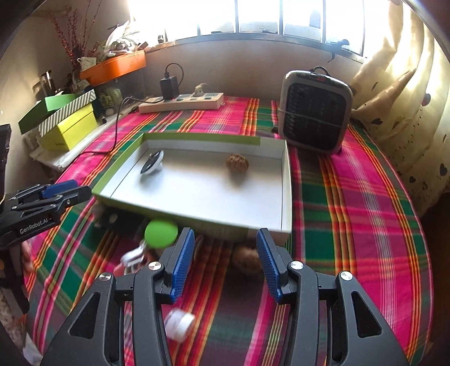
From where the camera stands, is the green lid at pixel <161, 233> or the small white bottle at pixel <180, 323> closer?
the small white bottle
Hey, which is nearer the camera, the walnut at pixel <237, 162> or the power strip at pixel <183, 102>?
the walnut
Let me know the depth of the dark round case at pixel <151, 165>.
about 22.8 cm
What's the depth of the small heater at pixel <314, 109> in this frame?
about 21.2 cm
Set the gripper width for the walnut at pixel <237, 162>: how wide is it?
about 3.0 cm
